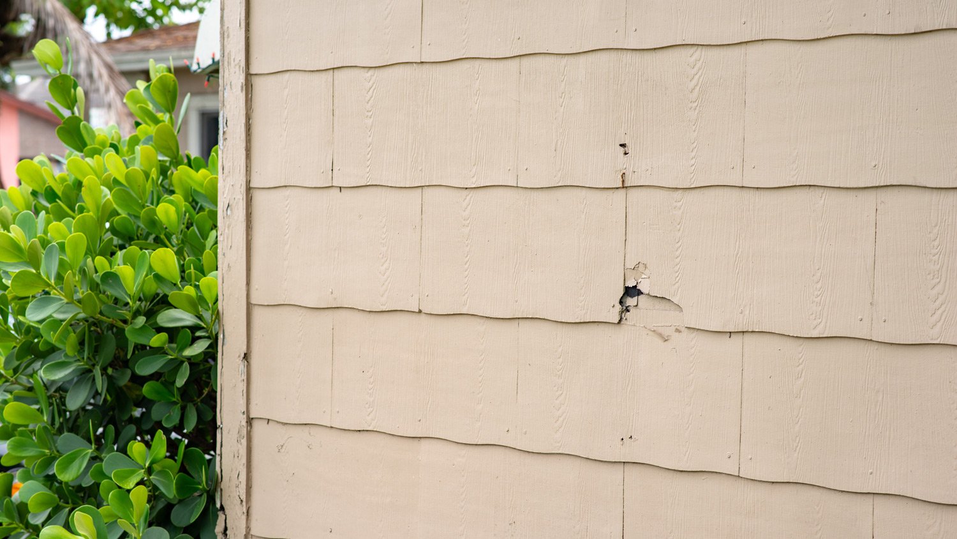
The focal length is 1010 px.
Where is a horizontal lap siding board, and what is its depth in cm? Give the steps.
Location: (522, 252)
Edges: (423, 250), (622, 256)
Span in pixels = √((622 - 423)² + (256 - 250)²) = 199 px
True span ≈ 43.0 cm
Depth = focal length × true span / span in pixels = 1010 × 43.0 / 199 = 218.2 cm
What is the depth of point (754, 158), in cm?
206.1
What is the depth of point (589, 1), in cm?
213.8
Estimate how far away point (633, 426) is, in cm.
212.3
